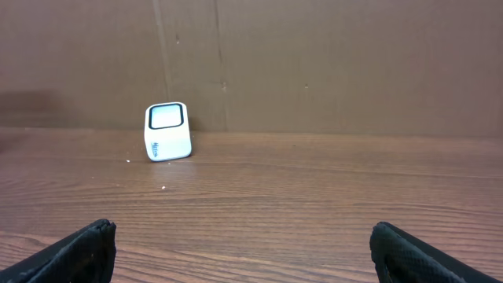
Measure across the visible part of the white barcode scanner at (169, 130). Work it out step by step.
Physical span ≈ 8.8 cm
Endpoints: (144, 134), (189, 128)
Apparent span = sqrt((189 - 144)^2 + (134 - 128)^2) = 45 px
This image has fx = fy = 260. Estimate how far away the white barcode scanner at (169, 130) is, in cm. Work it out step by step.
Depth = focal length * physical span / apparent span = 260 * 8.8 / 45 = 50.8 cm
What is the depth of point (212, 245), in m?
0.324
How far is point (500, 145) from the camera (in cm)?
52.1
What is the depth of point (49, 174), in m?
0.501
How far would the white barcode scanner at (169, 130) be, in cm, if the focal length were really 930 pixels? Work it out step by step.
Depth = focal length * physical span / apparent span = 930 * 8.8 / 45 = 181.9 cm
